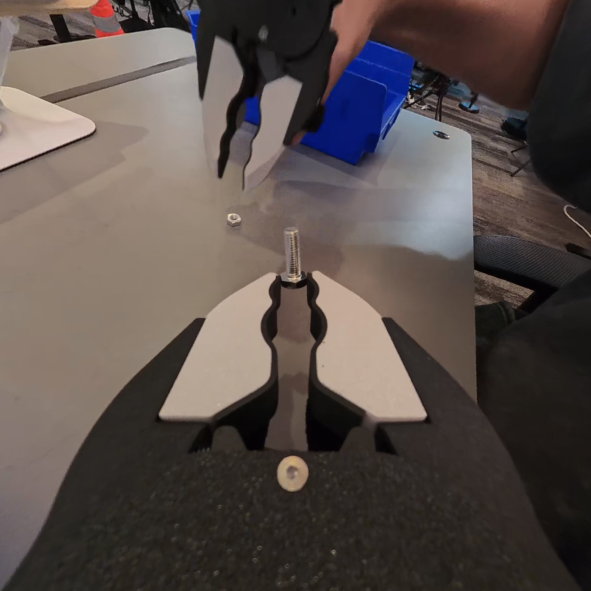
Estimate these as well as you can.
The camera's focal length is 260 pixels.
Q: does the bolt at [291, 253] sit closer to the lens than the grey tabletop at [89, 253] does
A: yes
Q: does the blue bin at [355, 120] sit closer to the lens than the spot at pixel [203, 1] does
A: no
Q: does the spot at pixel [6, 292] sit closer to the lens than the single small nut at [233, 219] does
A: yes
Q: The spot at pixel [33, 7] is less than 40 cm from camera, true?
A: yes
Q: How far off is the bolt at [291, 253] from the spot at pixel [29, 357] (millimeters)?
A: ~184 mm
